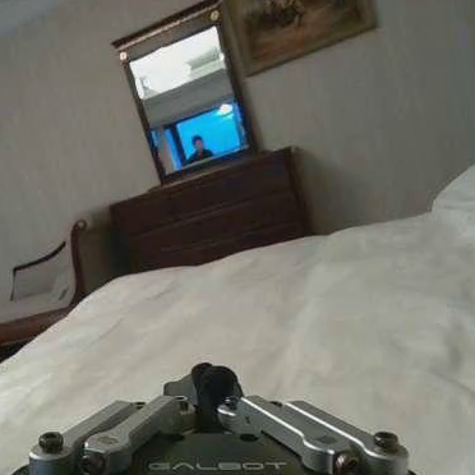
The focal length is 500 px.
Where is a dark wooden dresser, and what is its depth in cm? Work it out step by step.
Location: (230, 208)
Edges: (121, 238), (299, 190)
Apparent span = √((299 - 121)² + (238 - 190)²) = 184 px
Real span ≈ 111.1 cm
Distance = focal length · real span / apparent span = 500 · 111.1 / 184 = 301.9 cm
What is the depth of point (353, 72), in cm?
300.4
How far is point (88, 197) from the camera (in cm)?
368.2
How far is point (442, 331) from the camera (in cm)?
52.7
